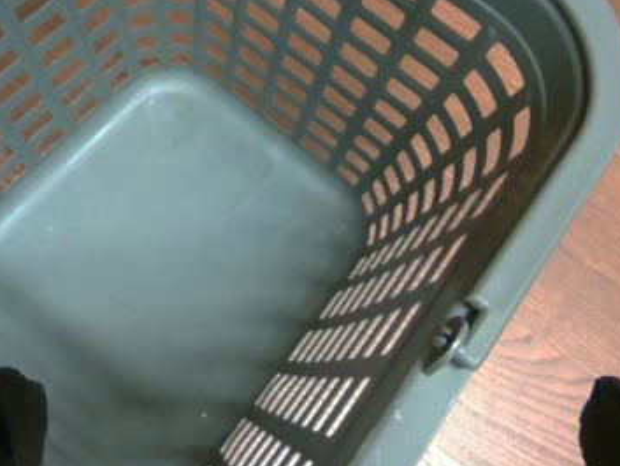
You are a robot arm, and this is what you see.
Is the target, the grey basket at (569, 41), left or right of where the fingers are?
right
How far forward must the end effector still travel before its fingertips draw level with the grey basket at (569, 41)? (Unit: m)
0.152 metres
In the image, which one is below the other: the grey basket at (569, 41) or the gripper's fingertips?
the gripper's fingertips
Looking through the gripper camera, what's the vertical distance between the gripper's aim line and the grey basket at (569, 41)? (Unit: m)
0.031 metres up
